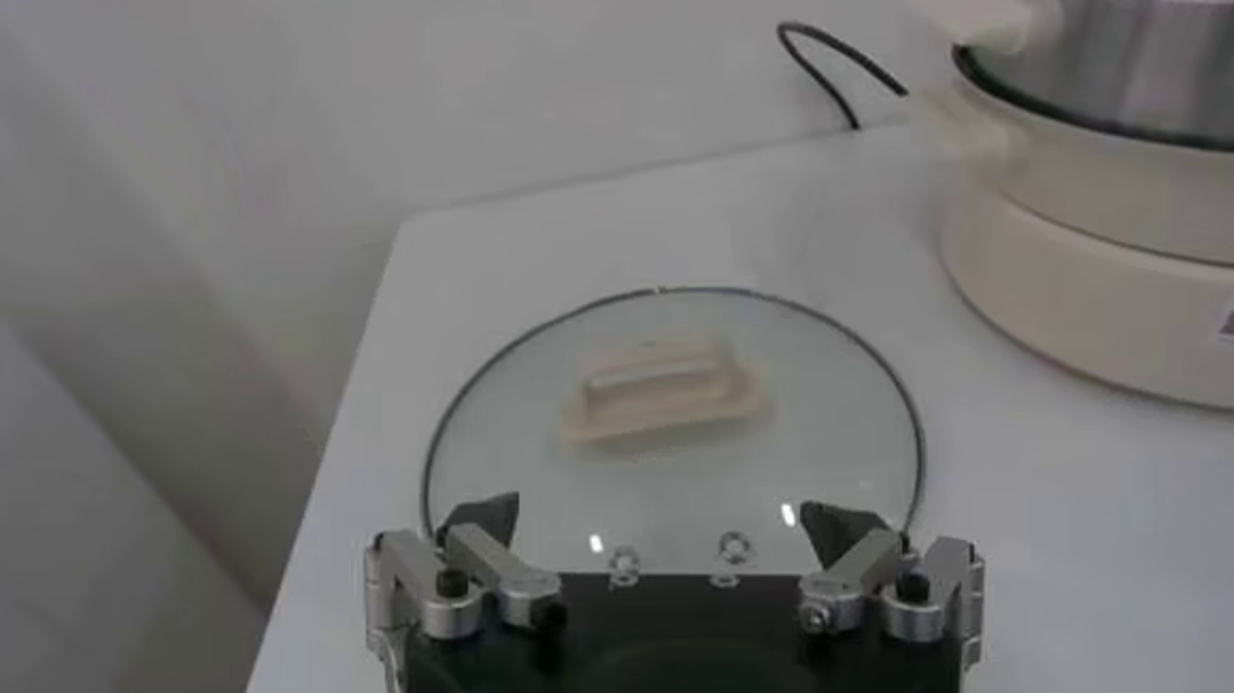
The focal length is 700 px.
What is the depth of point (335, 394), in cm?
79.5
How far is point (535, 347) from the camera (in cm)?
48.6
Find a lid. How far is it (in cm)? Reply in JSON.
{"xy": [690, 409], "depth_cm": 37.6}
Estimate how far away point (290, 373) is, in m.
0.774
